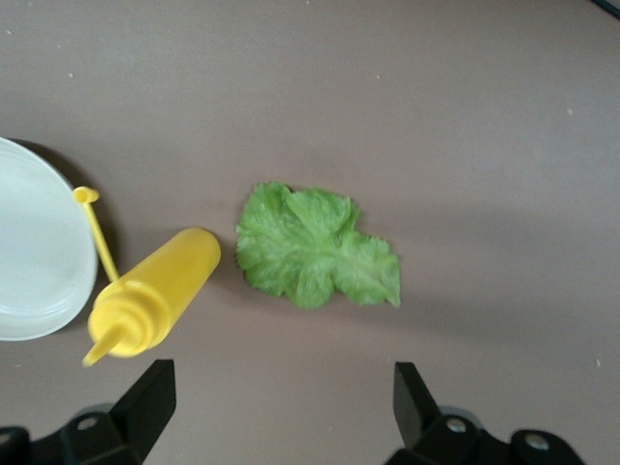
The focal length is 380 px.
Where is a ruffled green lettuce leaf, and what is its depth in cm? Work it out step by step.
Position in the image: (316, 248)
Opposite edges: (236, 246), (389, 246)
Size in the image = 389 − 236 = 153 px
Actual size ≈ 14.3 cm
Distance = focal length × actual size ÷ size in the image = 380 × 14.3 ÷ 153 = 35.5 cm
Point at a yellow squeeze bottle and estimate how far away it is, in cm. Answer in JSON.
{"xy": [155, 295], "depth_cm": 22.8}
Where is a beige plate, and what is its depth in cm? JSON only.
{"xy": [34, 252], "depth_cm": 36.2}
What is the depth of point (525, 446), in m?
0.094
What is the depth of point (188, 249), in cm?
30.3
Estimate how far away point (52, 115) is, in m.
0.334
